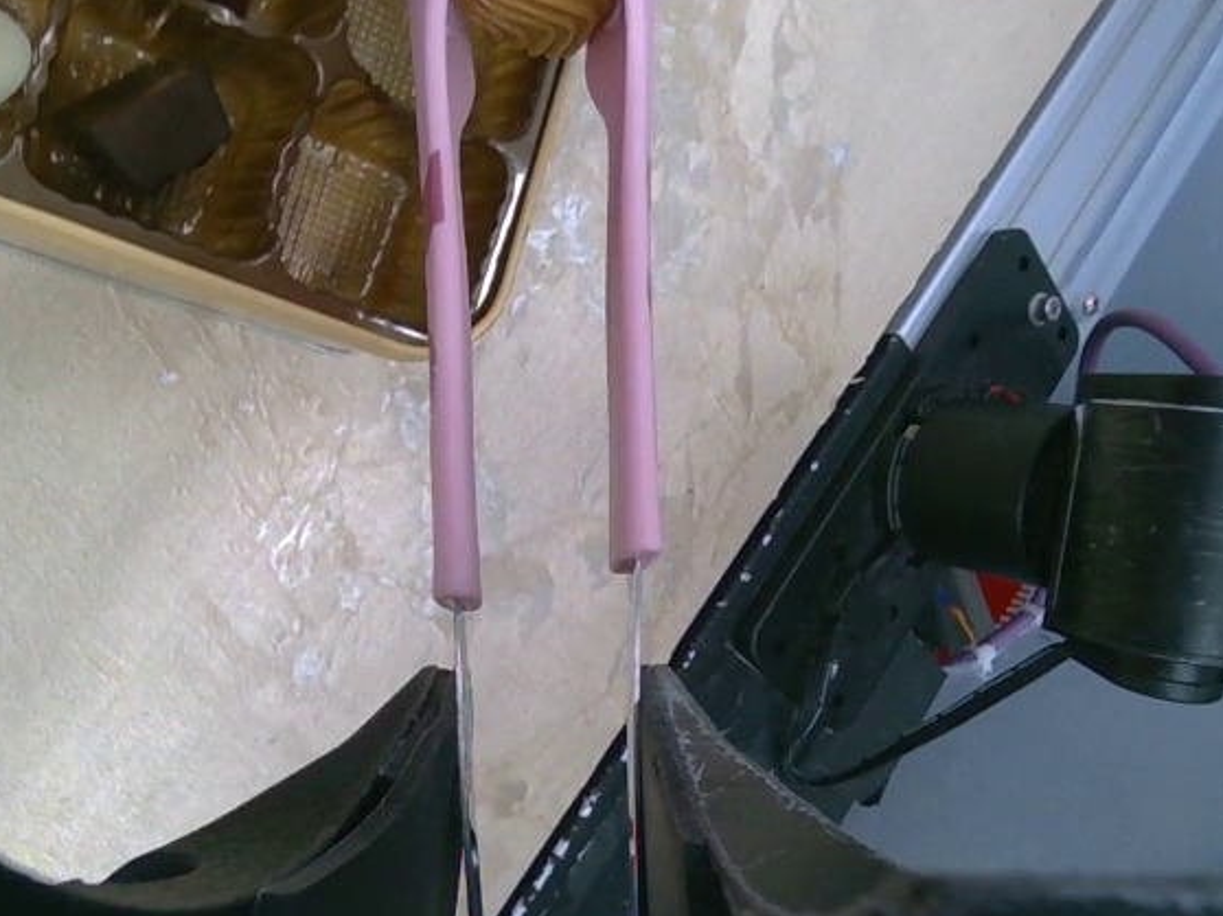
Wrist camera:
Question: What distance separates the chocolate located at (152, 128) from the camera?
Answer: 18.0 cm

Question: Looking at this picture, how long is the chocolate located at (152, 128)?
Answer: 2.7 cm

